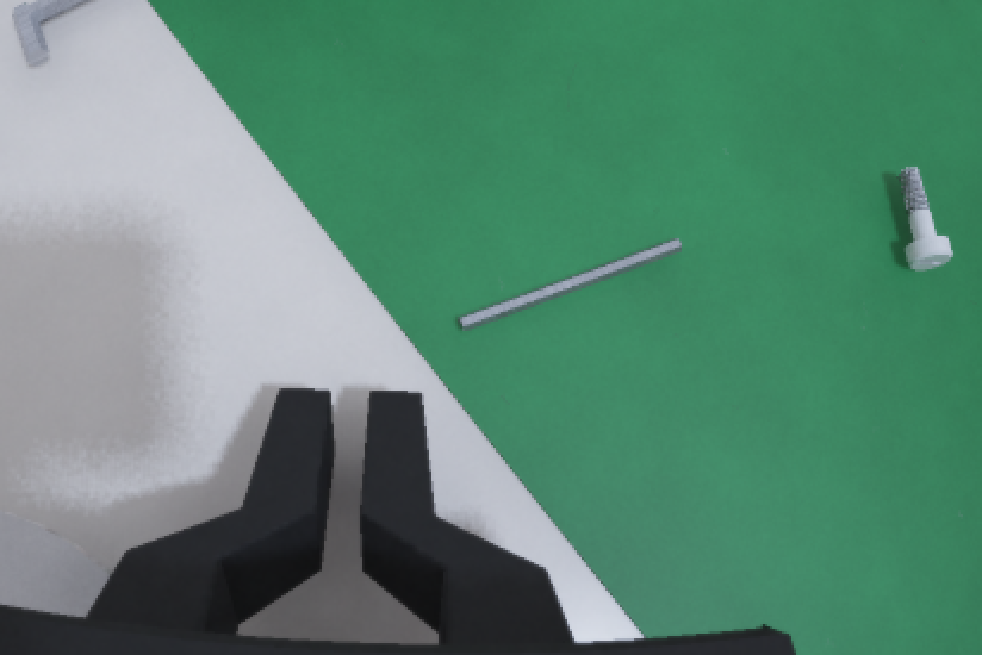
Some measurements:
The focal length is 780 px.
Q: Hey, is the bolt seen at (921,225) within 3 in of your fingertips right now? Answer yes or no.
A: no
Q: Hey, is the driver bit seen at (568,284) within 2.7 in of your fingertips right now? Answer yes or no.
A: yes
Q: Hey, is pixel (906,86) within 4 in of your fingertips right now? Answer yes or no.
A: no
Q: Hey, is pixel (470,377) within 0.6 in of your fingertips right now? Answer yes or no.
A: no
